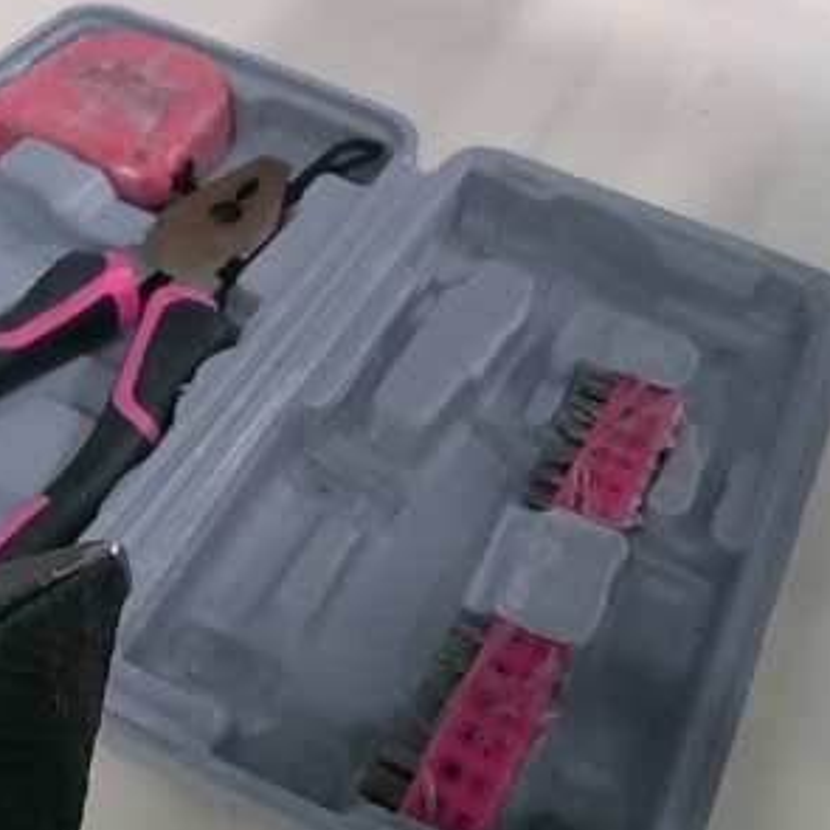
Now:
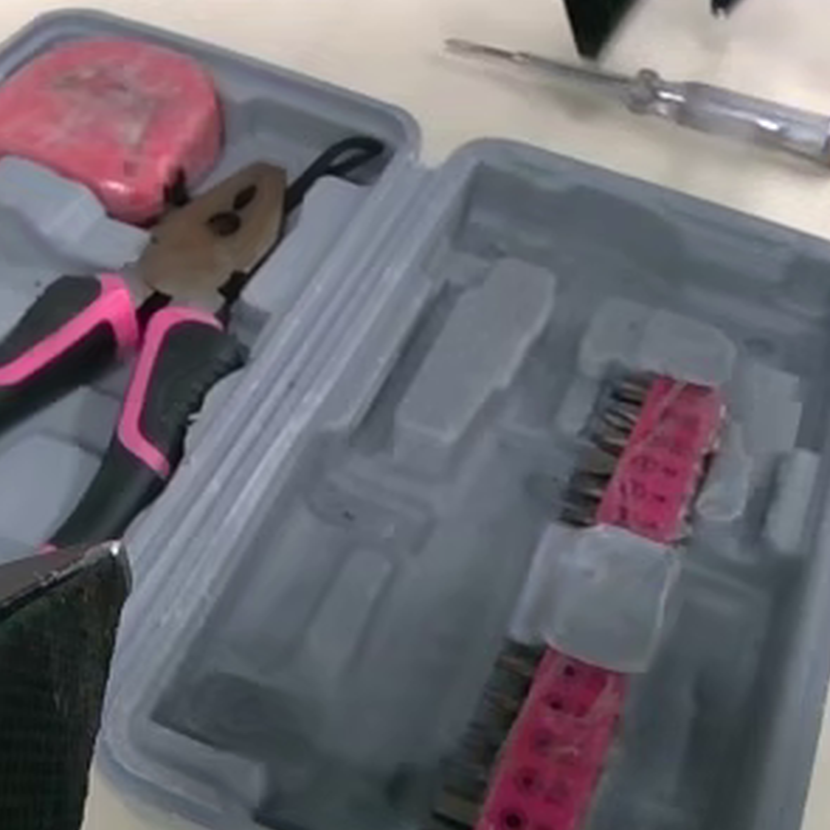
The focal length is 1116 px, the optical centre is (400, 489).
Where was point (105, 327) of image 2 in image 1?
[108, 301]
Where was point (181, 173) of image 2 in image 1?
[190, 163]
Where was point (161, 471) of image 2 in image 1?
[151, 436]
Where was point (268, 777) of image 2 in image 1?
[229, 718]
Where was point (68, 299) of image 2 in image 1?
[76, 273]
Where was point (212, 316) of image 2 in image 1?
[209, 297]
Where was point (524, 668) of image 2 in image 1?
[475, 635]
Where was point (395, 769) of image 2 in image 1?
[349, 718]
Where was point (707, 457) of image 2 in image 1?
[662, 453]
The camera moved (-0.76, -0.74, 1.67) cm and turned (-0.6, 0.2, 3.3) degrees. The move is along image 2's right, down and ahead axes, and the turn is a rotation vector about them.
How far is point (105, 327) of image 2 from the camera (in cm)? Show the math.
Same point in image 1: (108, 301)
Lens distortion: small
Without the rotation = (108, 301) rotated by (0.6, -0.2, -3.3) degrees = (93, 306)
Disparity in y = 306 − 327 = -21 px
Pixels from centre = 306 − 489 = -183 px
Depth = (focal length × move down − pixels from centre × move ahead) / disparity = (1116 × (-0.74) − (-183) × 1.67) / (-21) = (-825.84 − (-305.61)) / (-21) = -520.23 / (-21) = 24.8 cm
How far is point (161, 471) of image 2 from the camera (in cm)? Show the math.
Same point in image 1: (151, 436)
Lens distortion: small
Without the rotation = (151, 436) rotated by (0.6, -0.2, -3.3) degrees = (144, 439)
Disparity in y = 439 − 471 = -32 px
Pixels from centre = 439 − 489 = -50 px
Depth = (focal length × move down − pixels from centre × move ahead) / disparity = (1116 × (-0.74) − (-50) × 1.67) / (-32) = (-825.84 − (-83.5)) / (-32) = -742.34 / (-32) = 23.2 cm
